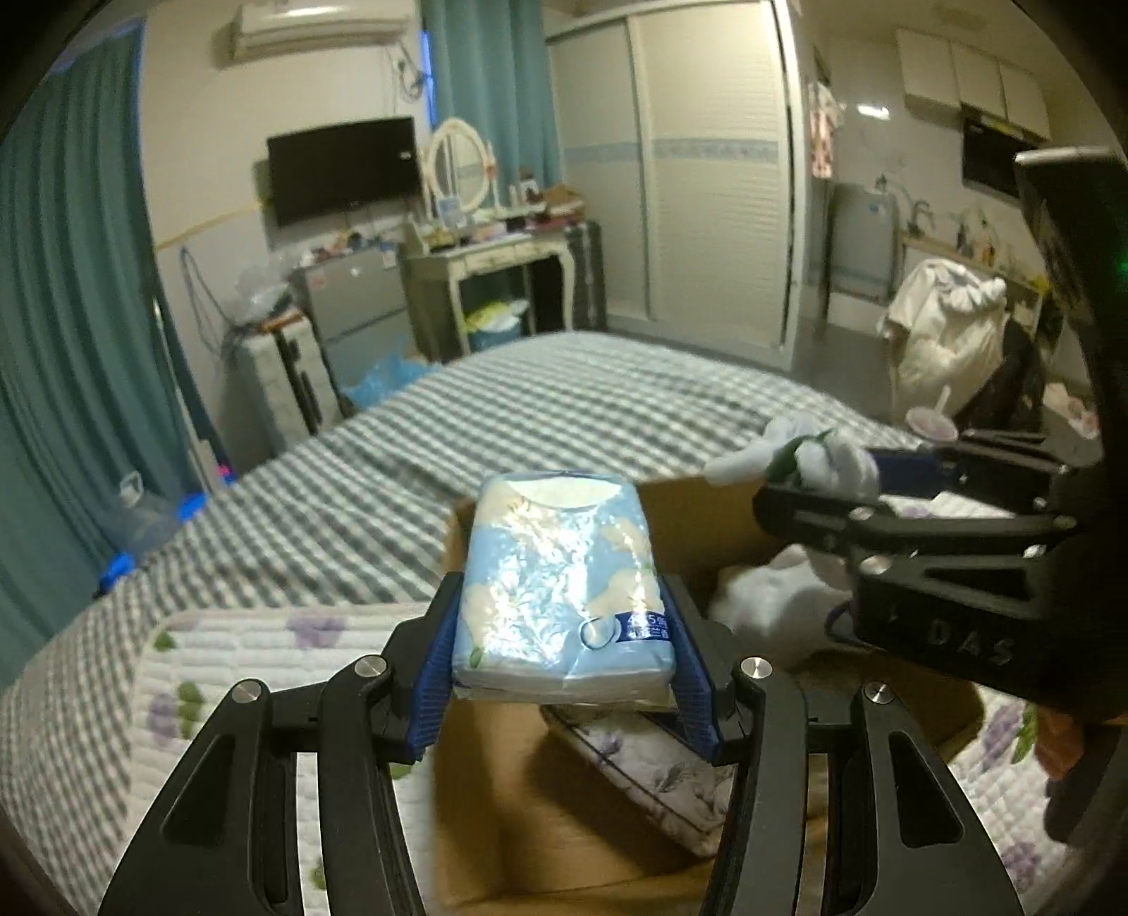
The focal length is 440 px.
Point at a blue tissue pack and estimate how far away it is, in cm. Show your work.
Location: (562, 611)
Edge pixels: (463, 586), (659, 590)
Size in the image = √((659 - 463)² + (590 - 586)²) = 196 px
True size ≈ 4.9 cm
Distance = focal length × true size / size in the image = 440 × 4.9 / 196 = 11.0 cm
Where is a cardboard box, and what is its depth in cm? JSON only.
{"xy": [534, 831], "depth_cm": 15.3}
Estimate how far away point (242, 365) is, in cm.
128.3
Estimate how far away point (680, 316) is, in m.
2.260
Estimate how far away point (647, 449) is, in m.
0.395
